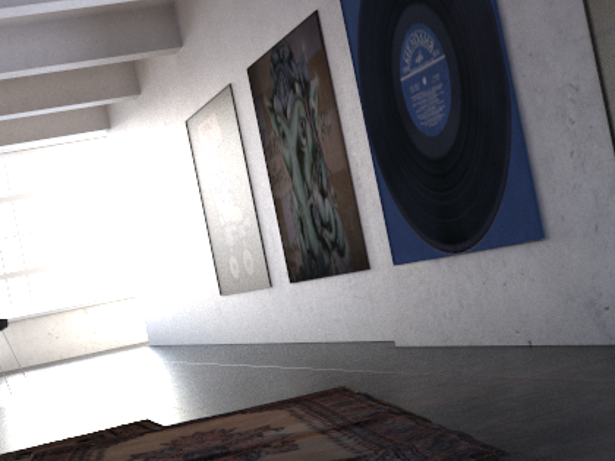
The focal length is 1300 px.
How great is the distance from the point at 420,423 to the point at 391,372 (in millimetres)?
2663

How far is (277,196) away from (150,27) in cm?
349

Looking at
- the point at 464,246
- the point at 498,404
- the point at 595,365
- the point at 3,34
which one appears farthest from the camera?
the point at 3,34

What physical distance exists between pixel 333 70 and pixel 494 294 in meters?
3.20

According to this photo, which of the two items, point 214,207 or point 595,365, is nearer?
point 595,365

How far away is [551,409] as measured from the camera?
4.71 metres

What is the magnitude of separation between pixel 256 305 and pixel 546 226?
23.6 ft

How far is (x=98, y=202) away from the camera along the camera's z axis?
23257 millimetres

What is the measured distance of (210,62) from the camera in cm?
1385

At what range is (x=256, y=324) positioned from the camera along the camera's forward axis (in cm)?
1400

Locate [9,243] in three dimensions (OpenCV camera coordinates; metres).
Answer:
(-5.23, 0.23, 22.73)

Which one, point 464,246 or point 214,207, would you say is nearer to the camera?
point 464,246

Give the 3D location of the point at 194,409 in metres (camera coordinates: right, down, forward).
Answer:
(-0.67, 1.06, 7.66)

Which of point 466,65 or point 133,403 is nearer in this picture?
point 466,65

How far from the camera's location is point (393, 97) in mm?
8616

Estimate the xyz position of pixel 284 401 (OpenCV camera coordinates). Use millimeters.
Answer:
(-118, 897, 6764)

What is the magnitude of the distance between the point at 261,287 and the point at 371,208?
4282mm

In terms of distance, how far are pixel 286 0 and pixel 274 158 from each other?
1.73 metres

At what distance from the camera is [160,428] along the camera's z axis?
676 cm

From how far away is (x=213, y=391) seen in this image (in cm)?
869

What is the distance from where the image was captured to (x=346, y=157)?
10.3 m

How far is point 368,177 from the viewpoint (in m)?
9.36

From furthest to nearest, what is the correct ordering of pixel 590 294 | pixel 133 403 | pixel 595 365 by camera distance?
1. pixel 133 403
2. pixel 590 294
3. pixel 595 365
